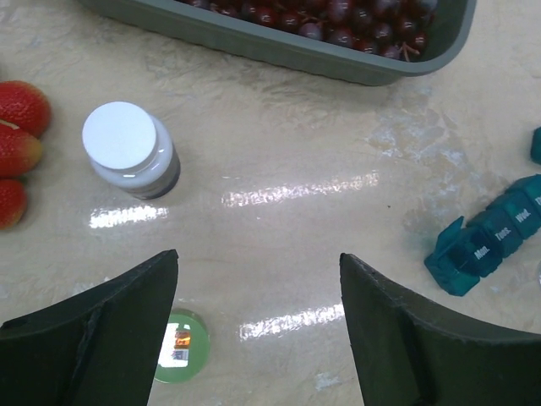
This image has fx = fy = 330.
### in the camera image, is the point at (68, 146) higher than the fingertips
Yes.

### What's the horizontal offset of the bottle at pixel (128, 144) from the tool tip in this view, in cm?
About 7.2 centimeters left.

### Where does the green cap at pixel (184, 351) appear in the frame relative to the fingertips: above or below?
In the frame, the green cap at pixel (184, 351) is below the fingertips.

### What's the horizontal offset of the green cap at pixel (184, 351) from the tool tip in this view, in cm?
About 5.8 centimeters left.

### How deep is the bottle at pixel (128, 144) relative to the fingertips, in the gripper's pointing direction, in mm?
65 millimeters or so.

